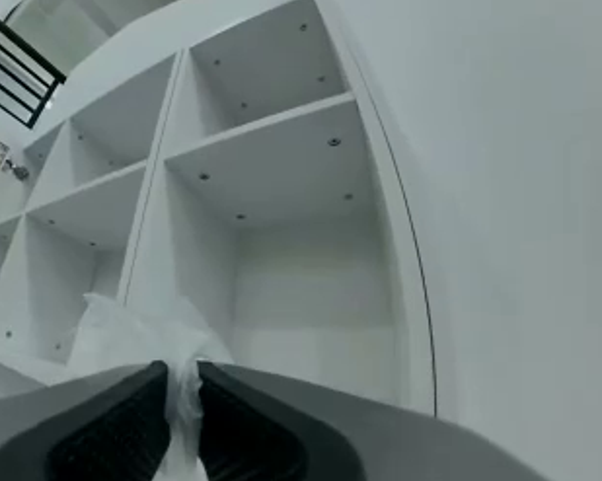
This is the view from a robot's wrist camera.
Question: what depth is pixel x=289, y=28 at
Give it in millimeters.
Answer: Approximately 496 millimeters

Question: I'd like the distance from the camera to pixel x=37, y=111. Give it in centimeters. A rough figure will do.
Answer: Approximately 177 centimeters

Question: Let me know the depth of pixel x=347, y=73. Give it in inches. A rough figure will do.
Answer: Approximately 13 inches

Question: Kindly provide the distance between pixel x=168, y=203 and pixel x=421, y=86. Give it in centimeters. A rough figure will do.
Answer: Approximately 57 centimeters

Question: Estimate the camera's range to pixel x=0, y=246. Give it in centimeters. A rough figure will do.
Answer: Approximately 56 centimeters

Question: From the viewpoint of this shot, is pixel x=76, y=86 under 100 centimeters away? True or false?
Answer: False

